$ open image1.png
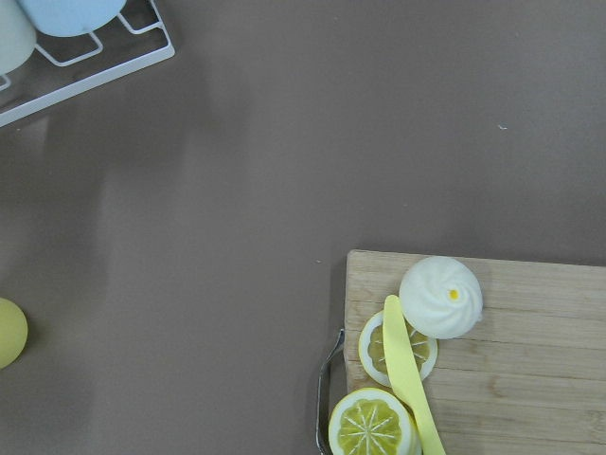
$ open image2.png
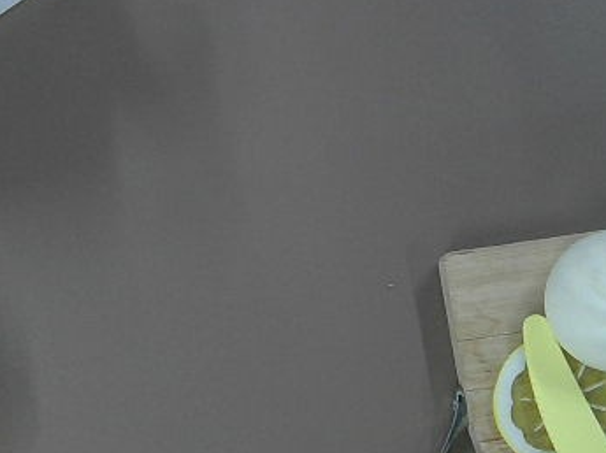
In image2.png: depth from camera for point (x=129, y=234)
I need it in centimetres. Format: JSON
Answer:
{"estimate_cm": 39.0}
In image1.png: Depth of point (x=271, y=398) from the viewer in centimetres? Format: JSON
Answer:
{"estimate_cm": 34.1}
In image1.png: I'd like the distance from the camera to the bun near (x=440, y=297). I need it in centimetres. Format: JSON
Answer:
{"estimate_cm": 30.1}
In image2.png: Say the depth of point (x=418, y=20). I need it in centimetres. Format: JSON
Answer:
{"estimate_cm": 40.9}
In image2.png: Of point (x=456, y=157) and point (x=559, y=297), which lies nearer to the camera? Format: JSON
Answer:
{"estimate": "point (x=559, y=297)"}
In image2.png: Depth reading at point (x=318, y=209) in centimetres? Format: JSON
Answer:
{"estimate_cm": 39.1}
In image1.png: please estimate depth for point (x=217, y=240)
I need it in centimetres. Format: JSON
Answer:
{"estimate_cm": 36.6}
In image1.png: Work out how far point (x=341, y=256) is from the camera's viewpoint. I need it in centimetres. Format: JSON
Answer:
{"estimate_cm": 36.3}
